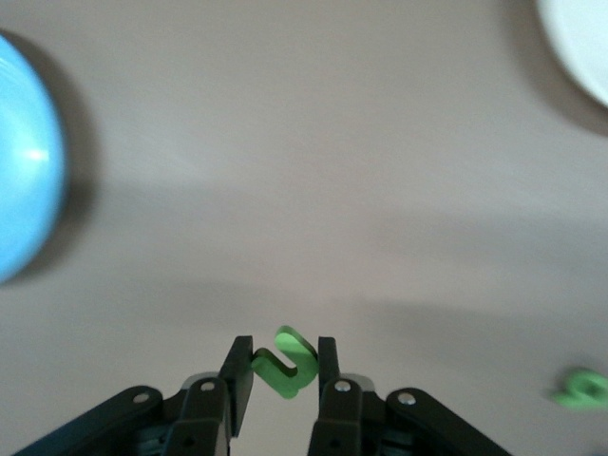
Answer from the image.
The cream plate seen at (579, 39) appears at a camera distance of 21.4 cm.
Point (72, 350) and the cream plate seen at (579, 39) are 40.8 cm apart.
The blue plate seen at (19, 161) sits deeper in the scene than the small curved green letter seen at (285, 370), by 11.6 cm.
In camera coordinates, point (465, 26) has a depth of 23.8 cm.
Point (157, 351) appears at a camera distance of 28.1 cm.
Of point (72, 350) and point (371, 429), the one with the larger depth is point (72, 350).
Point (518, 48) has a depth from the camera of 23.6 cm.
